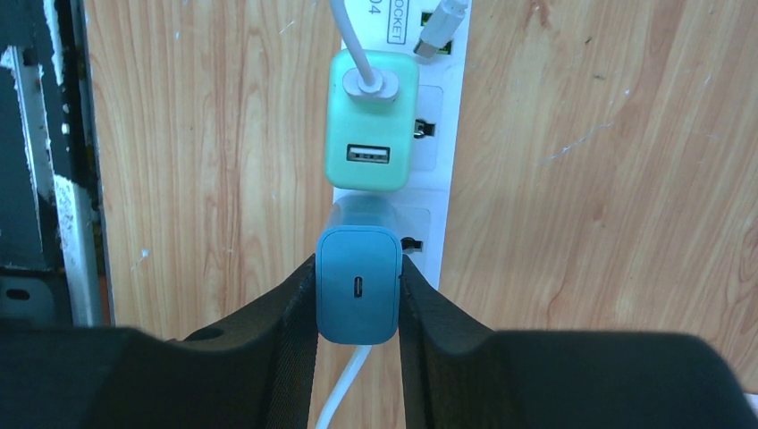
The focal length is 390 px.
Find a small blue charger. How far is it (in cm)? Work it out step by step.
Pixel: (358, 249)
Edges: (315, 269), (400, 269)
Span in pixels = 400 - 315 = 85 px
True span ≈ 2.7 cm
Distance = focal length * true span / span in pixels = 390 * 2.7 / 85 = 12.4 cm
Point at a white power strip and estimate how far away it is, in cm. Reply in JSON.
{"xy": [385, 20], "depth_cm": 15.2}
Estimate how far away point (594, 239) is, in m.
0.214
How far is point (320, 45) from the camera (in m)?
0.177
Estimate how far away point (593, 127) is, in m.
0.195
